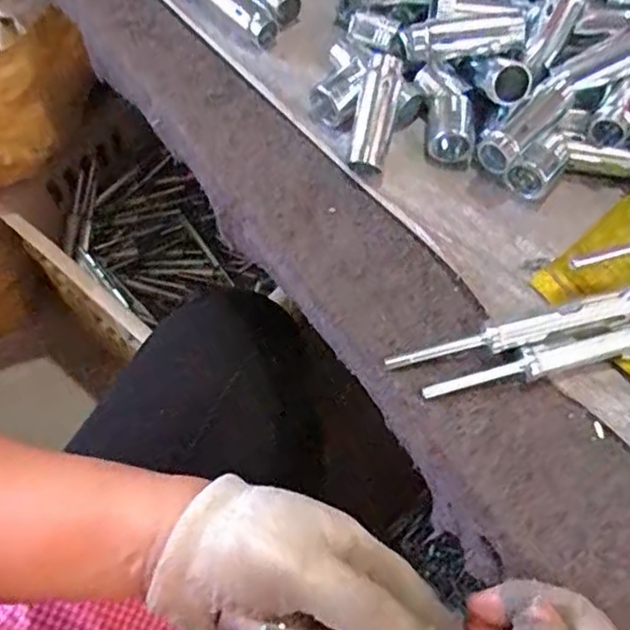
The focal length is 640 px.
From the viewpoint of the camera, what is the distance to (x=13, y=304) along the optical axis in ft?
3.129

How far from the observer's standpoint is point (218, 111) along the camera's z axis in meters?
0.433

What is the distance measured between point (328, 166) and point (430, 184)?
0.067 m

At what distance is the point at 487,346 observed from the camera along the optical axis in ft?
1.136

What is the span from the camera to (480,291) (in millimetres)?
377

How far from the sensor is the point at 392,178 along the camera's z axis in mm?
409

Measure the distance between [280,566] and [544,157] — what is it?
295 mm

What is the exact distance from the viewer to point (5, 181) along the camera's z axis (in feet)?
2.320

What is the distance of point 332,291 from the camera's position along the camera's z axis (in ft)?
1.235

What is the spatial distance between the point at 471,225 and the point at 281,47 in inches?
7.51

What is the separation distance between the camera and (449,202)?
15.98 inches

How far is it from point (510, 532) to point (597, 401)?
0.090m

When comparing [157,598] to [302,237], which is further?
[302,237]

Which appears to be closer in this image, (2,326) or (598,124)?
(598,124)

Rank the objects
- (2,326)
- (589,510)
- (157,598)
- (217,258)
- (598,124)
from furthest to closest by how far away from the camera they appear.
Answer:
(2,326) → (217,258) → (598,124) → (589,510) → (157,598)

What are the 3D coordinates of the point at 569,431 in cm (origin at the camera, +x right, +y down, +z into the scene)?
(13.6, 6.3, 34.1)

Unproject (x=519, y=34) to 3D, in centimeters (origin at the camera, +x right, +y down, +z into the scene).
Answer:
(12.9, -17.8, 40.4)

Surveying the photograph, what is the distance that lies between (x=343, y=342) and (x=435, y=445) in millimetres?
77

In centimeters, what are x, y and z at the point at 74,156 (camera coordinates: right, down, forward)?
(-29.5, -19.4, 78.1)

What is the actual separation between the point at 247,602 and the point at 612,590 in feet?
0.599

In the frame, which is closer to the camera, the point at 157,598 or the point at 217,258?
the point at 157,598

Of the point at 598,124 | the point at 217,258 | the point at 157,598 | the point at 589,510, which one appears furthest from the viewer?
the point at 217,258

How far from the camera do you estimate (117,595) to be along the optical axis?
265 millimetres
